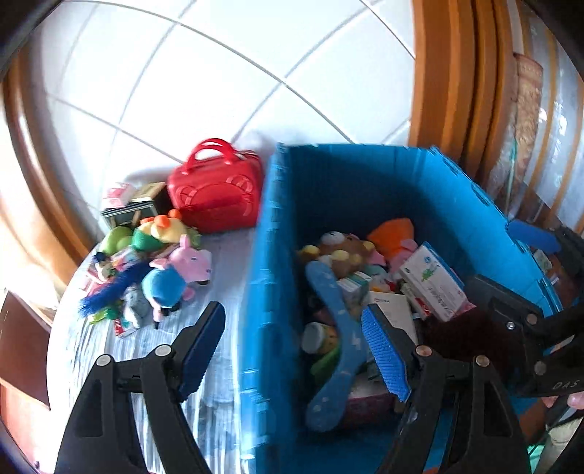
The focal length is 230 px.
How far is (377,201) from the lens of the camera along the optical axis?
0.521m

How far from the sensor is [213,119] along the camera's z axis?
0.576 metres

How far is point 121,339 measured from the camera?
452 mm

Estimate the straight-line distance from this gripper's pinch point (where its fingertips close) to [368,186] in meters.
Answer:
0.440

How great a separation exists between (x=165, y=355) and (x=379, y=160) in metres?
0.507

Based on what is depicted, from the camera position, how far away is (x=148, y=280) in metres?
0.462

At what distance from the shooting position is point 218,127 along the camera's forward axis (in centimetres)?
59.5

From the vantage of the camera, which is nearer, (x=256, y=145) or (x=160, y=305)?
(x=160, y=305)

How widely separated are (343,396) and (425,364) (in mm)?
225

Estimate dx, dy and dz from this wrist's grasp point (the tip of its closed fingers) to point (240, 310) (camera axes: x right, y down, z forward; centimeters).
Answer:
(-12.1, 11.9, 38.4)

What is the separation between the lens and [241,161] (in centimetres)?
57.2

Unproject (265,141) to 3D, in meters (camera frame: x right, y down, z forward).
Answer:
(-0.084, -0.335, 0.660)

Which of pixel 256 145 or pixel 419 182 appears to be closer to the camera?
pixel 419 182

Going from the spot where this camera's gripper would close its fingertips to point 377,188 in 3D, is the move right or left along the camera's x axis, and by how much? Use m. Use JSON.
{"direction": "right", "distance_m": 0.207}

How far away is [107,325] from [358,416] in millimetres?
689

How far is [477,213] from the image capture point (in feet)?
0.964

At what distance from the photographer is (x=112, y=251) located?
56.0 cm

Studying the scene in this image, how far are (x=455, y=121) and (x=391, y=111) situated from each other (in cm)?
22.3

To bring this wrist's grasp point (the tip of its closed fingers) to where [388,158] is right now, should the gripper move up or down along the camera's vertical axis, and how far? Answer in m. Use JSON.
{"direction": "up", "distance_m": 0.233}

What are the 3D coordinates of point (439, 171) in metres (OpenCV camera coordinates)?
(0.322, -0.162, 0.390)

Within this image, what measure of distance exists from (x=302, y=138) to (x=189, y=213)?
42.6cm

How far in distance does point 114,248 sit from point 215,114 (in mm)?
533

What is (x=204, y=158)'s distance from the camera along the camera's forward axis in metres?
0.630

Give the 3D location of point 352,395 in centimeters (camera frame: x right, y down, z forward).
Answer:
(8.1, 19.9, 24.4)

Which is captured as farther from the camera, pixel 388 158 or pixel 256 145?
pixel 256 145
